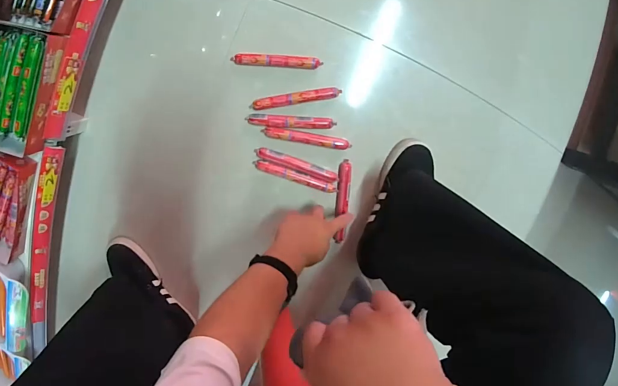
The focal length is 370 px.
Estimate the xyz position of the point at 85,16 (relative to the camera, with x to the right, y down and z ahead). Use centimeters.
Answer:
(-35.6, -28.7, 46.4)

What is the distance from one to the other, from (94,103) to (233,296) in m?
0.55

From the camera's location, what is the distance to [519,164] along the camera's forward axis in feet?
2.57

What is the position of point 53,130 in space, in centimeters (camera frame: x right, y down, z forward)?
(-43.5, -11.0, 51.4)

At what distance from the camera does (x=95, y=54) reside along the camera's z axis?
646mm

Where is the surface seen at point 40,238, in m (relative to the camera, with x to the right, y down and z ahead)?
(-0.514, 0.085, 0.568)

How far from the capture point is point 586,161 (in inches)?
29.75

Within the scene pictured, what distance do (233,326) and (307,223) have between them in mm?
280

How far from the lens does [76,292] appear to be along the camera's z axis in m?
0.75

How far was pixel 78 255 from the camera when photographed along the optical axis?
2.419 ft

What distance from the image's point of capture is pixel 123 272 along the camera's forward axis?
0.71 m

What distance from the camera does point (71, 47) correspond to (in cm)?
47.4

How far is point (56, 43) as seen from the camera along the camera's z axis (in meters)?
0.43

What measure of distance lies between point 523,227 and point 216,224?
2.558 feet

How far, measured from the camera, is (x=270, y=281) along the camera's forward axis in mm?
475
